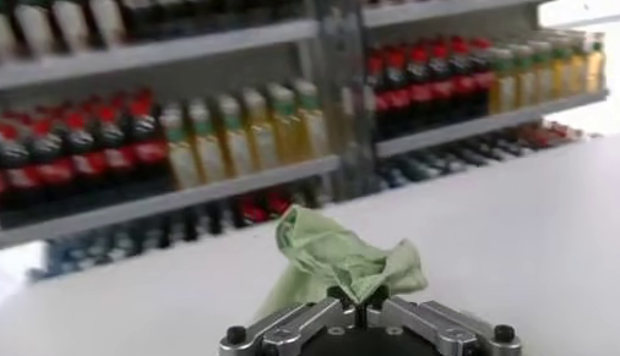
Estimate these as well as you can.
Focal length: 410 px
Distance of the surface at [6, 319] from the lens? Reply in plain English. About 508 millimeters.
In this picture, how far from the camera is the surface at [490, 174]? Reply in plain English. The depth is 679 millimeters.
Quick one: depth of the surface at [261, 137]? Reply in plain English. 1085 millimeters, roughly.
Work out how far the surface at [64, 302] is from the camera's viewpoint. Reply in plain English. About 525 millimeters.
